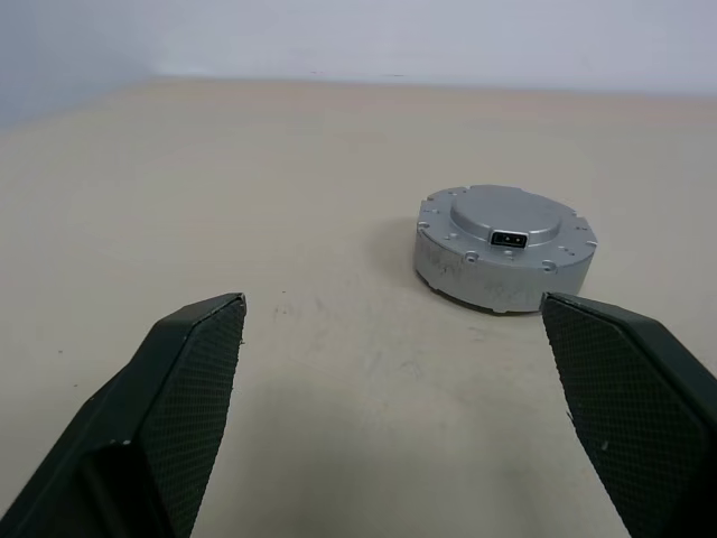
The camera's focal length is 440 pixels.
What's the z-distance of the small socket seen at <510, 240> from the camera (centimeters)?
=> The camera is 18.9 cm from the small socket seen at <510, 240>.
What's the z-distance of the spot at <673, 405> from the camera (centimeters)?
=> The camera is 6.2 cm from the spot at <673, 405>.
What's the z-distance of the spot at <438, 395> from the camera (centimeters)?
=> The camera is 15.8 cm from the spot at <438, 395>.
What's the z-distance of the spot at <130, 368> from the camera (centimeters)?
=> The camera is 6.4 cm from the spot at <130, 368>.
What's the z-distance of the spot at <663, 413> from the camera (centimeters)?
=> The camera is 6.3 cm from the spot at <663, 413>.
